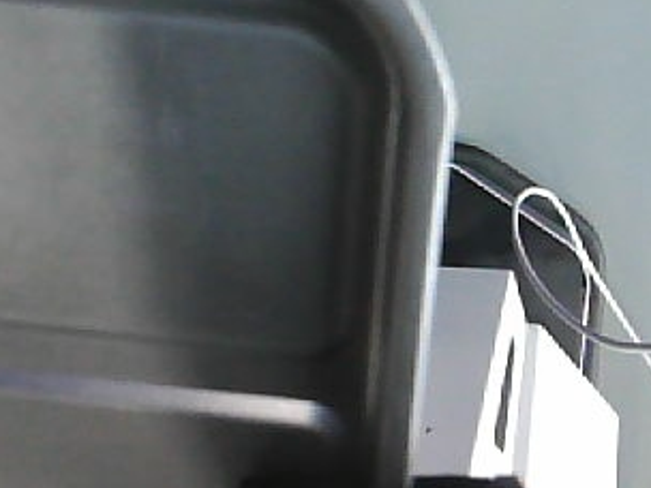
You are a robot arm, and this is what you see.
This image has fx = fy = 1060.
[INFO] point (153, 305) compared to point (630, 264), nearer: Point (153, 305).
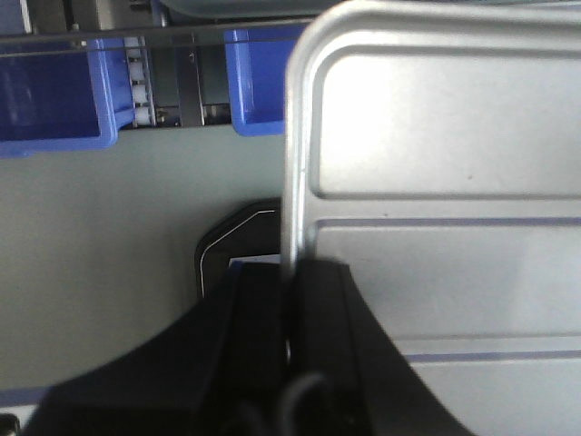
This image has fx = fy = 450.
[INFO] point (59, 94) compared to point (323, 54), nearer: Point (323, 54).
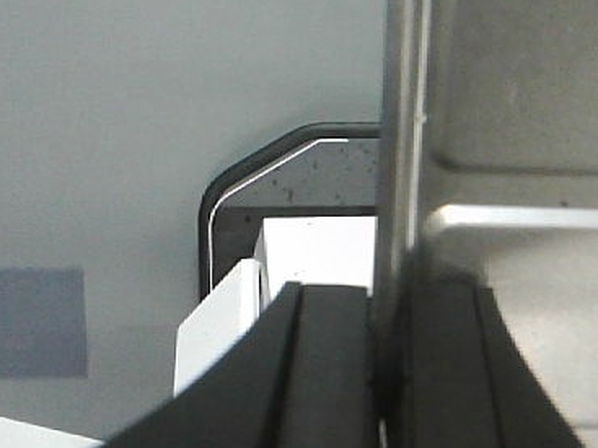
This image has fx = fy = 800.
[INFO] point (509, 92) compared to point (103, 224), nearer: Point (509, 92).
